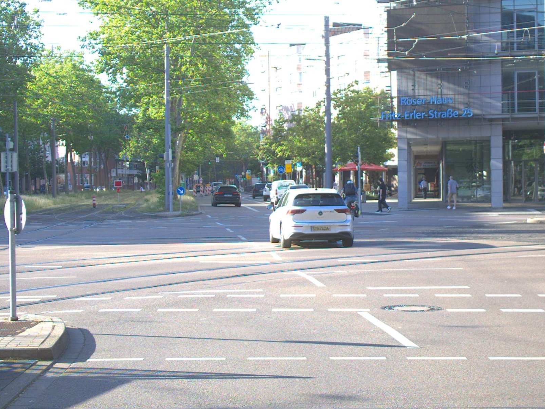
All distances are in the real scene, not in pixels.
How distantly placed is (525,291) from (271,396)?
29.4ft

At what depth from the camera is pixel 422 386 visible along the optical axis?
883cm

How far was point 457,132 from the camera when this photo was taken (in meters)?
63.6

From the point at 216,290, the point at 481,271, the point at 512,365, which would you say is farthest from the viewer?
the point at 481,271

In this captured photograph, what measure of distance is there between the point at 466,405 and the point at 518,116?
55.0m

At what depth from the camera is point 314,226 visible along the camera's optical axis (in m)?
27.3

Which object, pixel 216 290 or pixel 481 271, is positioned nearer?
pixel 216 290

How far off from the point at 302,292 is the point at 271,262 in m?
6.46

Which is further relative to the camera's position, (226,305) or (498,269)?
(498,269)

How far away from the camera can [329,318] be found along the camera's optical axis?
44.2 ft

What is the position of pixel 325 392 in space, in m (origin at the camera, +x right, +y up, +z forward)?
(0.39, -1.38, 8.68)

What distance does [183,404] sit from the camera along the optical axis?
26.8 feet

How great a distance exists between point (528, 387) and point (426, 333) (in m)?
3.15

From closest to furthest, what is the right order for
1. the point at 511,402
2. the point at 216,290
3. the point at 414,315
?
1. the point at 511,402
2. the point at 414,315
3. the point at 216,290

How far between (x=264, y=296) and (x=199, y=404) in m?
7.88

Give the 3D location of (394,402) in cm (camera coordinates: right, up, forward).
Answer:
(87, -140, 830)

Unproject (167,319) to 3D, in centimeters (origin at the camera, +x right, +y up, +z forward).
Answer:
(-120, -131, 1340)

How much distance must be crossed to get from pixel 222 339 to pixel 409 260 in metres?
12.0

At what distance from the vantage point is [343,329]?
491 inches

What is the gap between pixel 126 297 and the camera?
1627cm

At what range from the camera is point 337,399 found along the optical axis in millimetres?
8315

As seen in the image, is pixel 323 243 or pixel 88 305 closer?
pixel 88 305

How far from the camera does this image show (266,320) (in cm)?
1315
